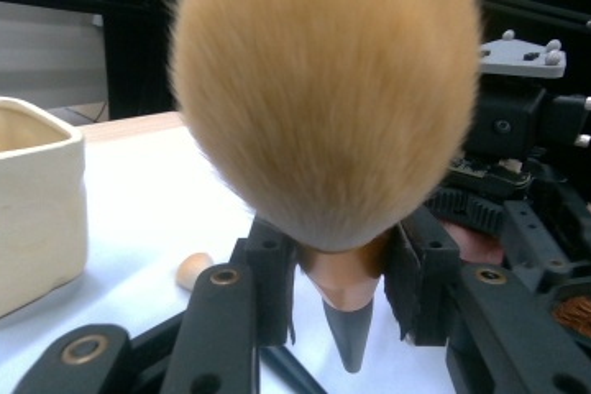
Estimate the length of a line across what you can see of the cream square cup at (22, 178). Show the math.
Physical size: about 13.0 cm
Edge pixels: (22, 100), (22, 306)
Size in pixels = 306 - 100 = 206 px
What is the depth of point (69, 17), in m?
1.363
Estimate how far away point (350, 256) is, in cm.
8.6
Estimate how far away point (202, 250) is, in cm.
31.6
